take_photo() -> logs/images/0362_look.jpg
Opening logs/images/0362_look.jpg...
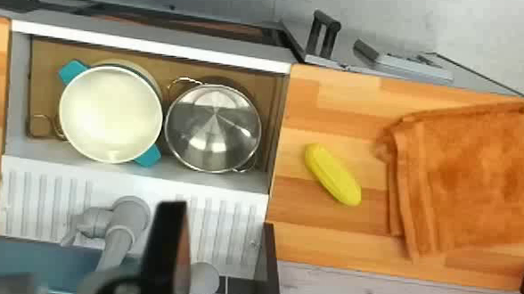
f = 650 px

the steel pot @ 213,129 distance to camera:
0.834 meters.
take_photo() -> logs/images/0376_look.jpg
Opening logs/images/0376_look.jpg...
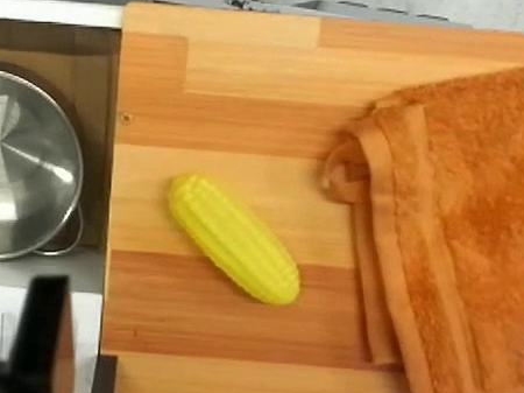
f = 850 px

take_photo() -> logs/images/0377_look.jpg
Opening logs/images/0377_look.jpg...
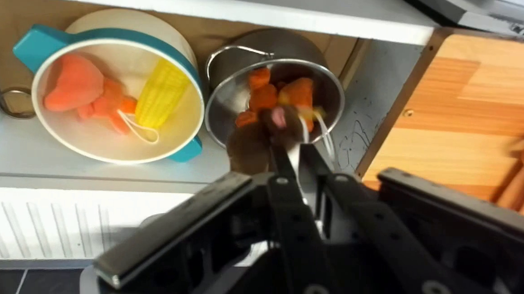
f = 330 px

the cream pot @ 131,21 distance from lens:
0.242 meters.
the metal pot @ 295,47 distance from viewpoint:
0.274 meters.
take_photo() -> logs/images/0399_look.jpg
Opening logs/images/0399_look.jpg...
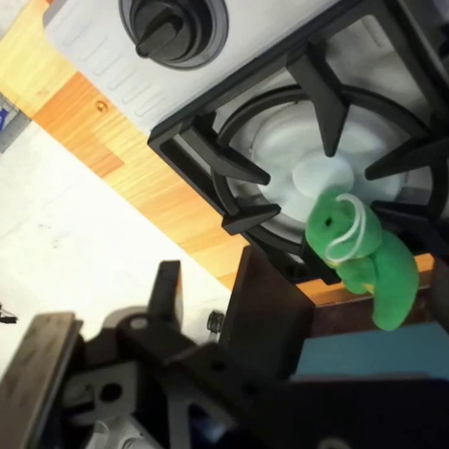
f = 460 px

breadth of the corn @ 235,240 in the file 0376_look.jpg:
0.035 meters.
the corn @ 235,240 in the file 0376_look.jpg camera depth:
0.455 meters.
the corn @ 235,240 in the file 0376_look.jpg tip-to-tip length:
0.094 meters.
